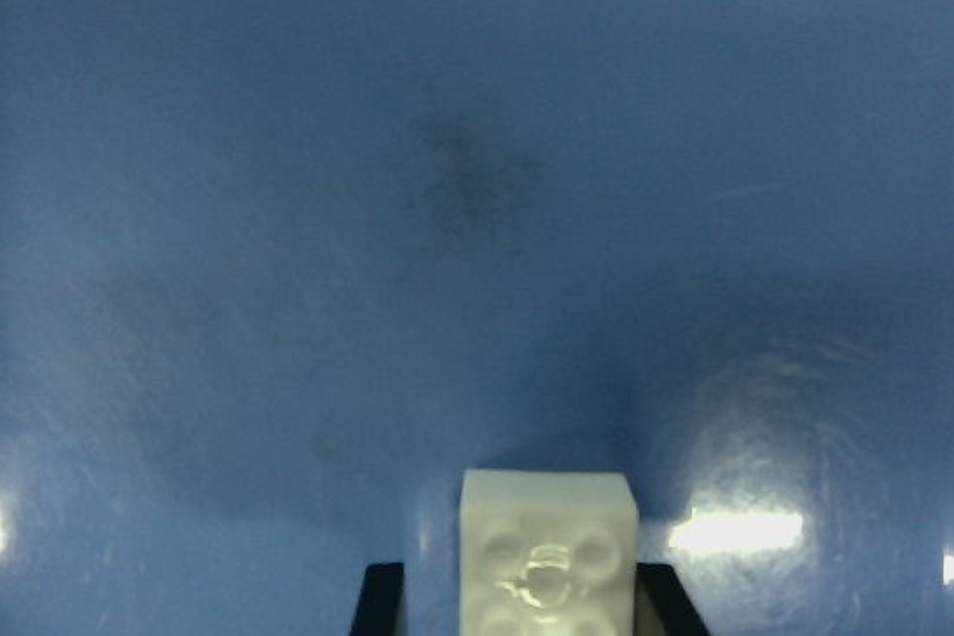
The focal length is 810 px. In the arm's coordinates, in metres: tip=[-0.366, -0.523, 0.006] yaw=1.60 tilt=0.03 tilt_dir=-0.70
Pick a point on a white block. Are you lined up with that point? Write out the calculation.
White block: at (544, 591)
Spot straight below the gripper: (526, 602)
Error right in the picture: about 0.002 m
Error up in the picture: about 0.010 m
Picture right, in the arm's axes = (cos(yaw), sin(yaw)) = (cos(1.60), sin(1.60)) = (-0.029, 1.000)
Picture up, in the arm's axes = (-sin(yaw), cos(yaw)) = (-1.000, -0.029)
Move = error right * picture right + error up * picture up = 0.002 * (-0.029, 1.000) + 0.010 * (-1.000, -0.029) = (-0.010, 0.002) m
Target = tip + move = (-0.366, -0.523) + (-0.010, 0.002) = (-0.376, -0.521) m
Length of the move = sqrt((-0.010)^2 + 0.002^2) = 0.010 m
Lined up (within 0.02 m)? 0.010 < 0.02, so yes
